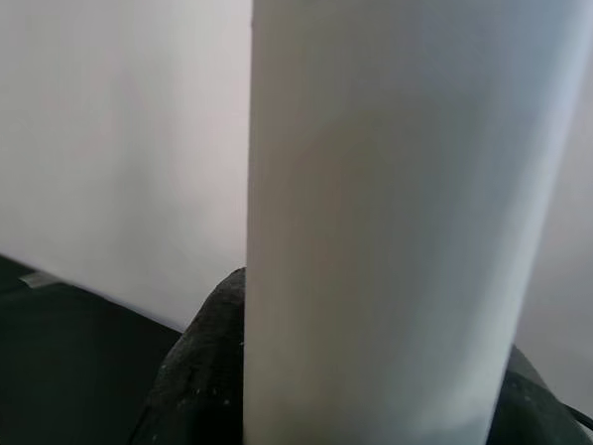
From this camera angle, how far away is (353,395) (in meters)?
0.061

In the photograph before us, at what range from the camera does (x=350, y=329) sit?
0.059 meters

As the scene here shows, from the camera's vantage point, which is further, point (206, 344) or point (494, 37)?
point (206, 344)

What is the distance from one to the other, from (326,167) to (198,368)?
38 millimetres

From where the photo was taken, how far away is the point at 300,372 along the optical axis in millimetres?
63

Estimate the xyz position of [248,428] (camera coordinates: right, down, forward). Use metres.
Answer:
(-0.008, 0.033, 0.065)

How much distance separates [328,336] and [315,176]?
0.077 feet

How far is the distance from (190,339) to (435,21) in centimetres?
6.2

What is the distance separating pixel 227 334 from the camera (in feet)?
0.232

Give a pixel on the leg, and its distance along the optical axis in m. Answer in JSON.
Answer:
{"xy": [394, 212], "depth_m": 0.054}

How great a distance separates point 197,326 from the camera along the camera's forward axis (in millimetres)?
76

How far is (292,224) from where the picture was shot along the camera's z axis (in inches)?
2.28

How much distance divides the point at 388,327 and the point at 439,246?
1.4 cm

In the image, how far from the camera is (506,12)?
0.158ft

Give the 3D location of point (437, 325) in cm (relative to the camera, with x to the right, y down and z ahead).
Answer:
(2.1, 1.5, 5.9)

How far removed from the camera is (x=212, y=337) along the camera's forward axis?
2.78 inches
